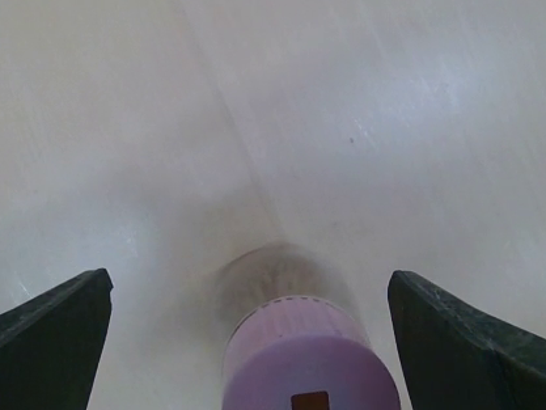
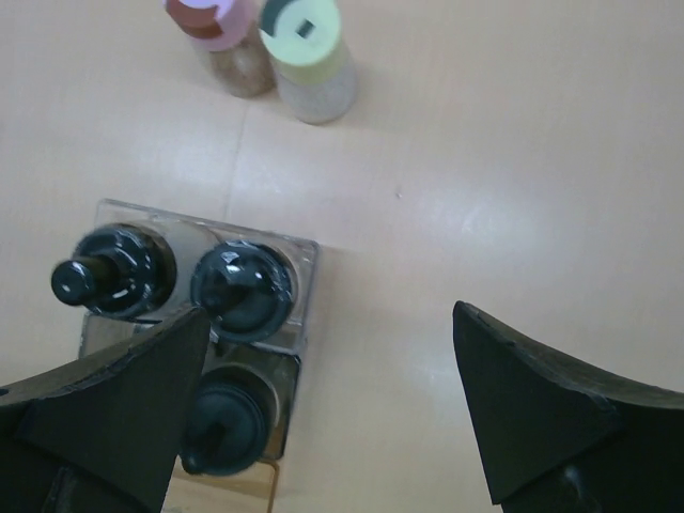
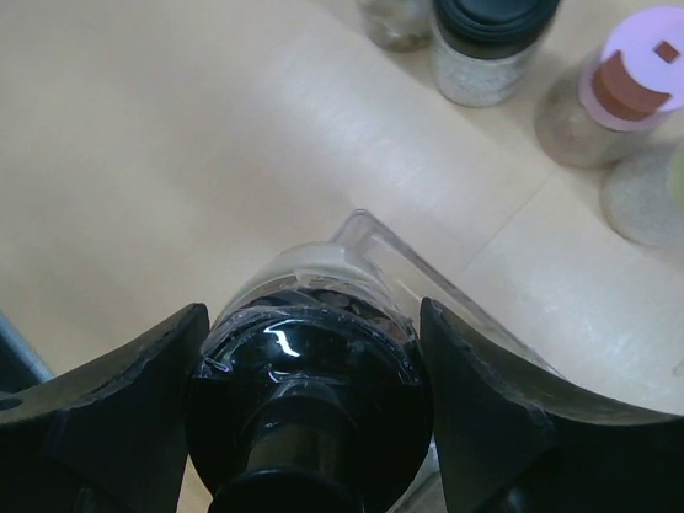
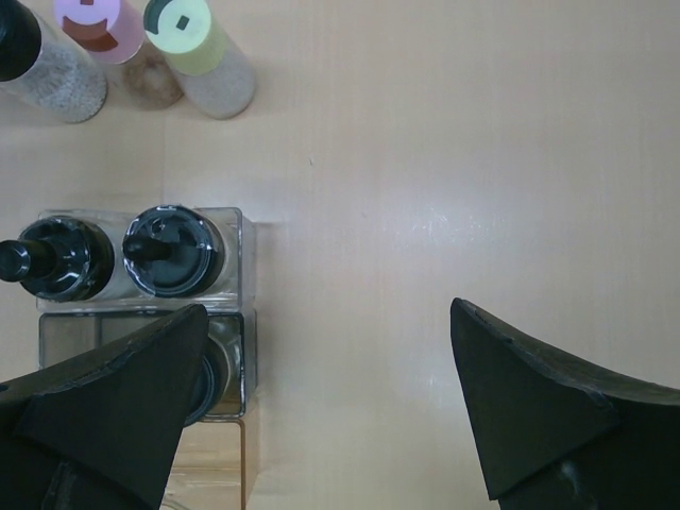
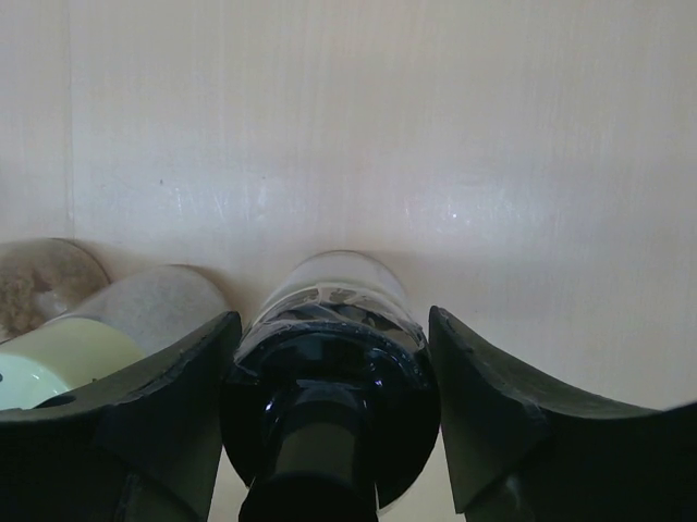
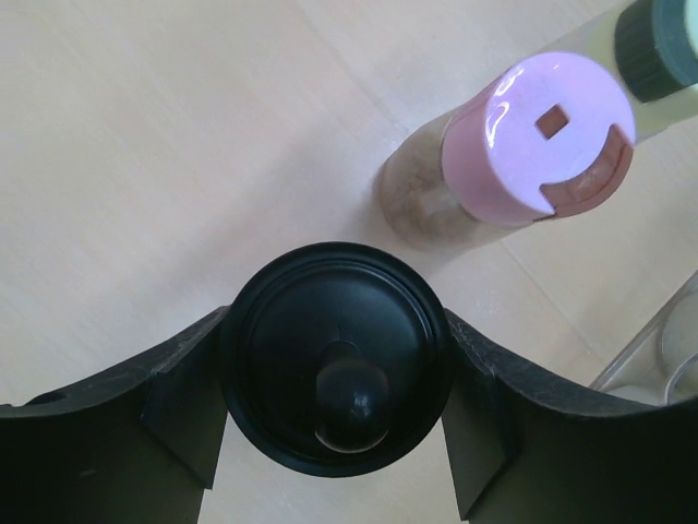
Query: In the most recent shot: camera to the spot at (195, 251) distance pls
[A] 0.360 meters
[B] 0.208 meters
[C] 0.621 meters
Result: [B]
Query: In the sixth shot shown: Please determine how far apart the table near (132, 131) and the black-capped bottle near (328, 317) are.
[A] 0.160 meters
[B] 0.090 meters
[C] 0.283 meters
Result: [A]
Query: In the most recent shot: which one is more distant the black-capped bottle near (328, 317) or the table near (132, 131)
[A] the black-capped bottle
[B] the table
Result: [B]
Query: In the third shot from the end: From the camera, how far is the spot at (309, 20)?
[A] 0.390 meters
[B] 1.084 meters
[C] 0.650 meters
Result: [A]
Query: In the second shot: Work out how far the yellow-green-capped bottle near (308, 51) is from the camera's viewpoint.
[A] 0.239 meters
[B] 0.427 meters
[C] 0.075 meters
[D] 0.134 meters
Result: [A]
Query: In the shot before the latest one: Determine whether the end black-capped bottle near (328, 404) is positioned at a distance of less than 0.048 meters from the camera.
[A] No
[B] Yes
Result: [A]
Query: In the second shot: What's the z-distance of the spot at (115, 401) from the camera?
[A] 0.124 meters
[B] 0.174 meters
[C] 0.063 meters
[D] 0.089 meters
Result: [D]
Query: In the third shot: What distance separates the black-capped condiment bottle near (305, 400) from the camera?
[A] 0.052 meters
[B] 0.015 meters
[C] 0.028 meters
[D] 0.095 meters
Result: [D]
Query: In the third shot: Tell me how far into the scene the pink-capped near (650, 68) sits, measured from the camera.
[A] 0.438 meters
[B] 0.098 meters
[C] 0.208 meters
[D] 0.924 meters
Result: [C]
